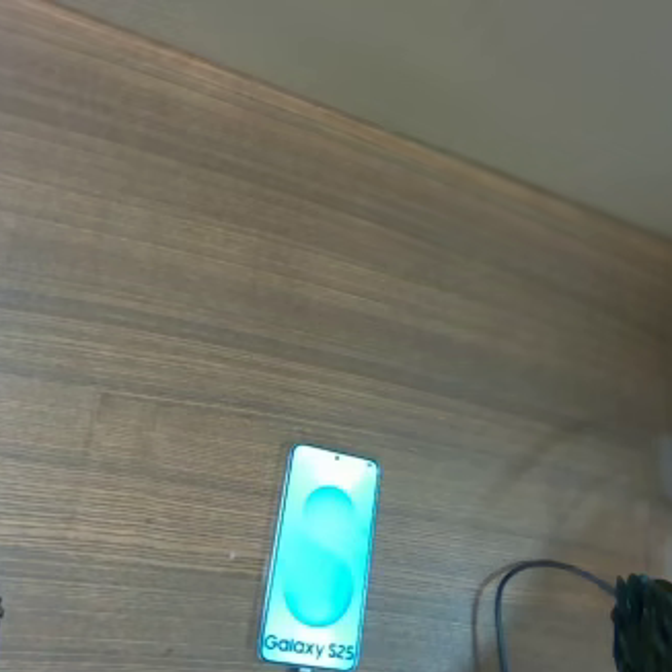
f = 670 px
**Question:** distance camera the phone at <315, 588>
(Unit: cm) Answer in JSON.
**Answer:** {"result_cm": 45.2}

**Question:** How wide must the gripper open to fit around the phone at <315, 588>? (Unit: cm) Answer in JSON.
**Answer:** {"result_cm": 7.0}

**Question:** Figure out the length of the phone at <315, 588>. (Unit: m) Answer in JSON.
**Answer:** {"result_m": 0.144}

